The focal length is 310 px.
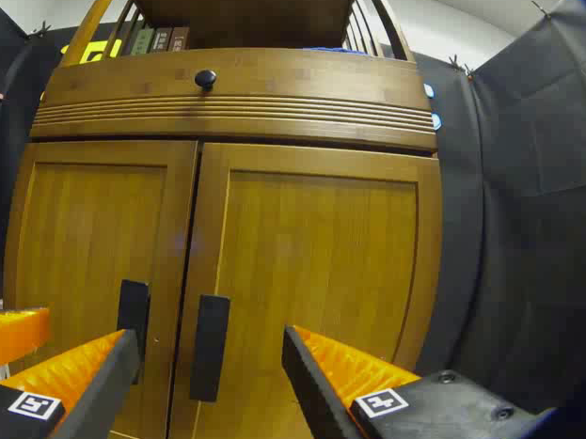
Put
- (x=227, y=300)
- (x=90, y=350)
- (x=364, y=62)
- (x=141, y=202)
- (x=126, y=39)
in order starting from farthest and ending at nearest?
1. (x=126, y=39)
2. (x=364, y=62)
3. (x=141, y=202)
4. (x=227, y=300)
5. (x=90, y=350)

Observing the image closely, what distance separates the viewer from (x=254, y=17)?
62.3 cm

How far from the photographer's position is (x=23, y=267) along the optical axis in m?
0.28

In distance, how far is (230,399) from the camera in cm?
28.9

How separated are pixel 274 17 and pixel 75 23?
132.4 cm

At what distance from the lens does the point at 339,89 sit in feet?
1.09

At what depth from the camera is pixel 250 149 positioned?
312mm

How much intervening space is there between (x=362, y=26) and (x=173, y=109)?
0.51 m

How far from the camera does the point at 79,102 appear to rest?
1.015 ft

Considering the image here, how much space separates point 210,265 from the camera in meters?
0.30

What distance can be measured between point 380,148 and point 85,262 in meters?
0.38

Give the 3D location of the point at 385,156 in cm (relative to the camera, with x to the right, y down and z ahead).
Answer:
(10.5, -7.5, 31.9)

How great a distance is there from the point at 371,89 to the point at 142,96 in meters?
0.29

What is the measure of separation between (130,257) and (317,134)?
0.26 meters

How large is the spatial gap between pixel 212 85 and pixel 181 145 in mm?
98

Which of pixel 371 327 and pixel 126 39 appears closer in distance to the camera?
pixel 371 327

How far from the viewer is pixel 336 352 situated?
0.417 ft

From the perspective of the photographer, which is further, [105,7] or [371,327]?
[105,7]

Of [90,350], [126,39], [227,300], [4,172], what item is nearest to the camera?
[90,350]

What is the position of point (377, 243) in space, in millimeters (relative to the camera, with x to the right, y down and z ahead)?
(91, 29, 311)

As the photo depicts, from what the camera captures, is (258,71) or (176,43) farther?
(176,43)

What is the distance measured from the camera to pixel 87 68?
317 millimetres

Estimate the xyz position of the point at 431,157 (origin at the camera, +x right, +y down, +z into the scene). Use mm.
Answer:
(172, -78, 334)
